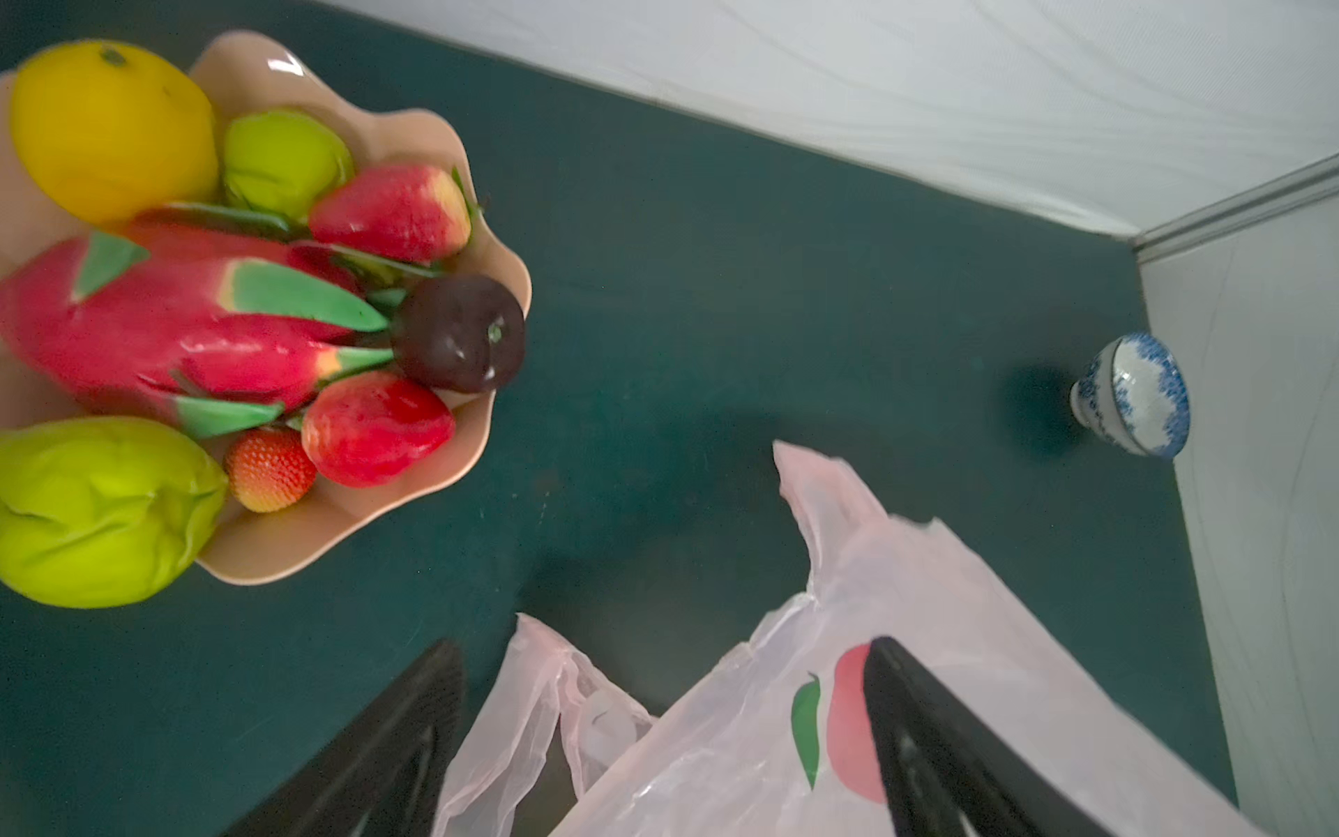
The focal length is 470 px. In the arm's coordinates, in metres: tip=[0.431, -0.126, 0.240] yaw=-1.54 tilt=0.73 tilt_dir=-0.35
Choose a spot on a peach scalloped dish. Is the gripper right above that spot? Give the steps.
Peach scalloped dish: pixel (405, 492)
Spot straight below the gripper: (547, 564)
Gap right in the image: about -0.078 m
Gap up in the image: about 0.040 m
Image right, in the arm's axes = (cos(yaw), sin(yaw)) = (cos(-1.54), sin(-1.54)) = (0.031, -1.000)
Image up, in the arm's axes = (-sin(yaw), cos(yaw)) = (1.000, 0.031)
Move = gap right * image right + gap up * image up = -0.078 * (0.031, -1.000) + 0.040 * (1.000, 0.031) = (0.038, 0.079) m
Target = tip + move = (0.431, -0.126) + (0.038, 0.079) = (0.469, -0.047) m
Length of the move = sqrt(0.038^2 + 0.079^2) = 0.088 m
Lined up (within 0.02 m)? 0.088 >= 0.02, so no
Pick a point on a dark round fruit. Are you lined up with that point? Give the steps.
Dark round fruit: pixel (461, 333)
Spot straight below the gripper: (547, 564)
Gap right in the image: about -0.054 m
Gap up in the image: about 0.107 m
Image right, in the arm's axes = (cos(yaw), sin(yaw)) = (cos(-1.54), sin(-1.54)) = (0.031, -1.000)
Image up, in the arm's axes = (-sin(yaw), cos(yaw)) = (1.000, 0.031)
Move = gap right * image right + gap up * image up = -0.054 * (0.031, -1.000) + 0.107 * (1.000, 0.031) = (0.105, 0.057) m
Target = tip + move = (0.431, -0.126) + (0.105, 0.057) = (0.536, -0.069) m
Length of the move = sqrt(0.105^2 + 0.057^2) = 0.119 m
Lined up (within 0.02 m)? 0.119 >= 0.02, so no
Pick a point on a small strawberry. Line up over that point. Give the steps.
Small strawberry: pixel (267, 468)
Spot straight below the gripper: (547, 564)
Gap right in the image: about -0.137 m
Gap up in the image: about 0.050 m
Image right, in the arm's axes = (cos(yaw), sin(yaw)) = (cos(-1.54), sin(-1.54)) = (0.031, -1.000)
Image up, in the arm's axes = (-sin(yaw), cos(yaw)) = (1.000, 0.031)
Move = gap right * image right + gap up * image up = -0.137 * (0.031, -1.000) + 0.050 * (1.000, 0.031) = (0.046, 0.139) m
Target = tip + move = (0.431, -0.126) + (0.046, 0.139) = (0.477, 0.013) m
Length of the move = sqrt(0.046^2 + 0.139^2) = 0.146 m
Lined up to begin with (within 0.02 m)? 0.146 >= 0.02, so no
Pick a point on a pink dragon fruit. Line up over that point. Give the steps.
Pink dragon fruit: pixel (166, 319)
Spot straight below the gripper: (547, 564)
Gap right in the image: about -0.163 m
Gap up in the image: about 0.102 m
Image right, in the arm's axes = (cos(yaw), sin(yaw)) = (cos(-1.54), sin(-1.54)) = (0.031, -1.000)
Image up, in the arm's axes = (-sin(yaw), cos(yaw)) = (1.000, 0.031)
Move = gap right * image right + gap up * image up = -0.163 * (0.031, -1.000) + 0.102 * (1.000, 0.031) = (0.097, 0.166) m
Target = tip + move = (0.431, -0.126) + (0.097, 0.166) = (0.528, 0.040) m
Length of the move = sqrt(0.097^2 + 0.166^2) = 0.192 m
Lined up to begin with (within 0.02 m)? 0.192 >= 0.02, so no
